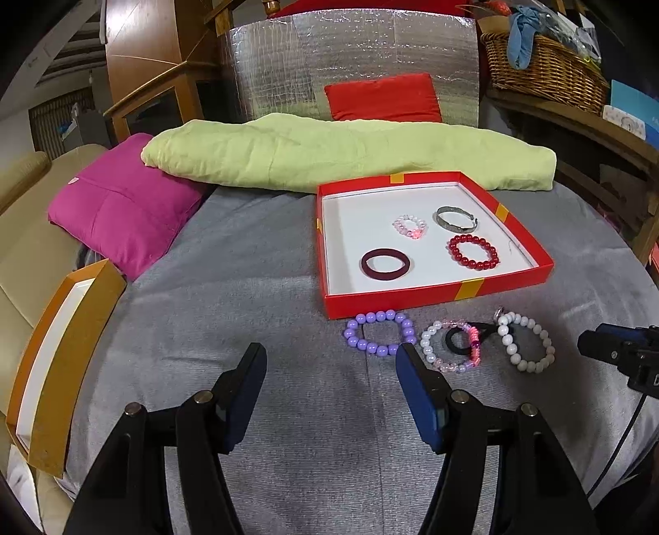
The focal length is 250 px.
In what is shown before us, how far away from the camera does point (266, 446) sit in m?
0.153

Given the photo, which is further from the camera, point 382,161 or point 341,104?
point 341,104

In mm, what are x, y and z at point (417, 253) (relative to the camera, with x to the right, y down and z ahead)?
(102, -33, 280)

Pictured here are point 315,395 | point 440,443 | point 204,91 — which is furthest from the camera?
point 204,91

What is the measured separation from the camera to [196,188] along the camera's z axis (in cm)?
44.7

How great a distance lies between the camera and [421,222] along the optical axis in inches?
12.61

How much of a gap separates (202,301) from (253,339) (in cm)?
9.7

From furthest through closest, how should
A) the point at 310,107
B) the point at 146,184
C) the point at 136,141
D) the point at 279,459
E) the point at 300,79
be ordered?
1. the point at 310,107
2. the point at 300,79
3. the point at 136,141
4. the point at 146,184
5. the point at 279,459

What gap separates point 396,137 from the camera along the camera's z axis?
1.389 ft

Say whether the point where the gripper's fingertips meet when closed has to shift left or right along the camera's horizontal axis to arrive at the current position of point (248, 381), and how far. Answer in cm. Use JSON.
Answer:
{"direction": "left", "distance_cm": 3.1}

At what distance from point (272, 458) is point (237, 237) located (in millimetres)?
314

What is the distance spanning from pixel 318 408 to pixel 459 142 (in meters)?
0.550

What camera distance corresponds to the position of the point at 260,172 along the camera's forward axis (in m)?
0.396

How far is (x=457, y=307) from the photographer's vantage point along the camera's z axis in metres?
0.221

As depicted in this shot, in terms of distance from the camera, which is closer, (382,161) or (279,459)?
(279,459)

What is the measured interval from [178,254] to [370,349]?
12.98 inches

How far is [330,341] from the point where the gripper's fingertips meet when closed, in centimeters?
8.9

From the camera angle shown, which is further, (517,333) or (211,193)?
(211,193)

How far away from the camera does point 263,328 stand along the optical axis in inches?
9.32

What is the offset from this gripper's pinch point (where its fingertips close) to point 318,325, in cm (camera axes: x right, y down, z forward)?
(-0.9, 0.6, 10.2)

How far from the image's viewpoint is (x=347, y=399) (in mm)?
175

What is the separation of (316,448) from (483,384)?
0.137 metres

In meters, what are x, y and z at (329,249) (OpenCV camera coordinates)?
(0.000, -0.040, 0.311)

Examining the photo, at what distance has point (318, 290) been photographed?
267 mm

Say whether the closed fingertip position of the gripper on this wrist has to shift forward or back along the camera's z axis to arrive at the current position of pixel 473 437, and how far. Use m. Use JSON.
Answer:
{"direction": "back", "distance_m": 0.077}

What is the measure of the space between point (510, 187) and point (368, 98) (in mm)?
622

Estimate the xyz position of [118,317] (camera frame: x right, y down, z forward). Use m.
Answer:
(-0.321, 0.054, 0.283)
